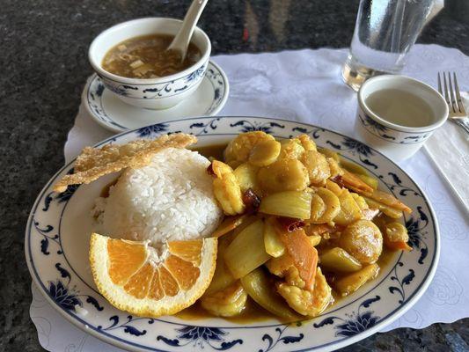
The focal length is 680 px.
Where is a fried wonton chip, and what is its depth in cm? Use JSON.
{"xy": [119, 157], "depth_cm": 50.6}
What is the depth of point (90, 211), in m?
0.512
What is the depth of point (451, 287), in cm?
48.5
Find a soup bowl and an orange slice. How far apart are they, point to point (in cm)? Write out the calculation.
Soup bowl: pixel (150, 86), depth: about 56.9 cm
Orange slice: pixel (151, 273), depth: about 45.0 cm
Offset in the image plane: about 14.1 cm
Depth offset = 56.9 - 45.0 = 11.9 cm
Distance = sqrt(offset in the image plane^2 + depth offset^2) = sqrt(14.1^2 + 11.9^2) = 18.5 cm
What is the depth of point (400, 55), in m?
0.639
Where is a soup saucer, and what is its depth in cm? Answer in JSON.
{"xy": [145, 117], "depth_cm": 60.6}
